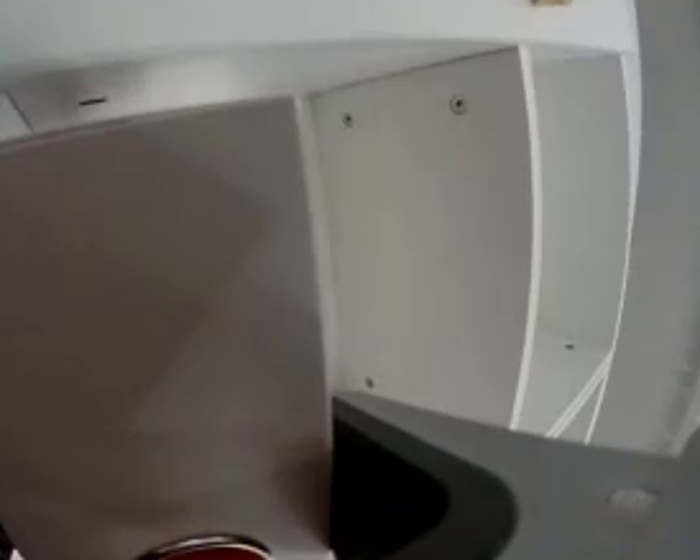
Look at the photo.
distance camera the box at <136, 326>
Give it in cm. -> 4.8 centimetres
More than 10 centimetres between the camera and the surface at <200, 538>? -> no
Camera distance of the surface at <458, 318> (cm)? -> 38.1 centimetres
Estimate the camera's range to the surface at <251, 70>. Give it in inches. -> 6.2 inches
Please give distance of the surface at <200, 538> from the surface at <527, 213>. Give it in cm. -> 29.6 centimetres
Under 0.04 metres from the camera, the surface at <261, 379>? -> no
